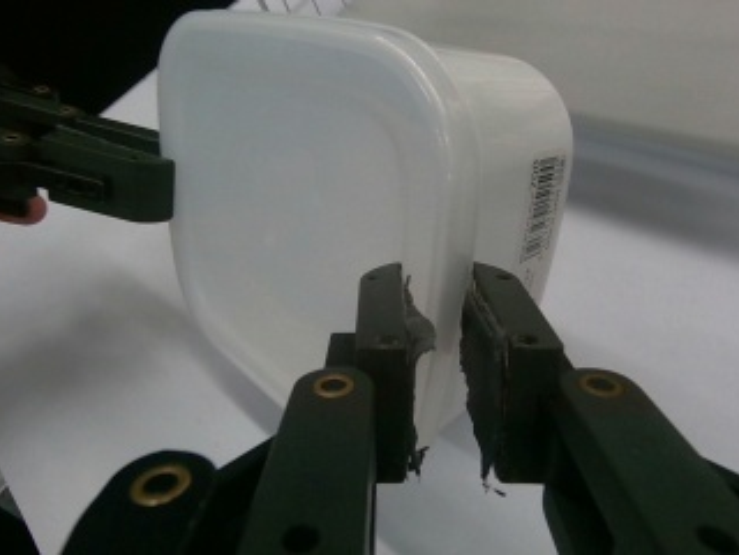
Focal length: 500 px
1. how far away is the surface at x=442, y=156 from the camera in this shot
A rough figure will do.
The camera is 9 centimetres from the surface at x=442, y=156.
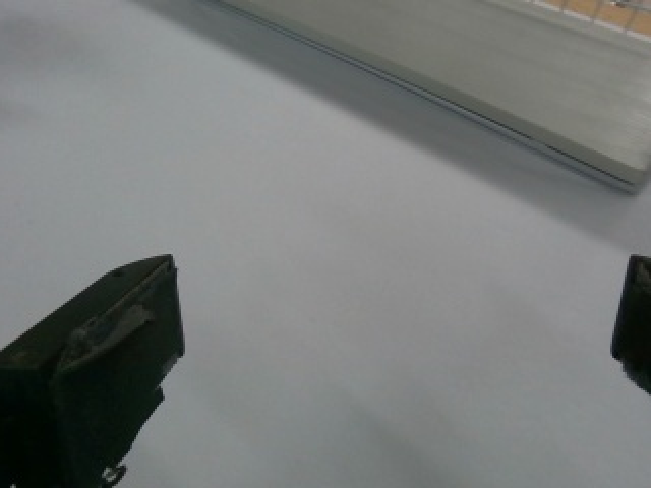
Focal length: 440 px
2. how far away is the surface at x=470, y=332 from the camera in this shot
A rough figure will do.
The camera is 18 centimetres from the surface at x=470, y=332.
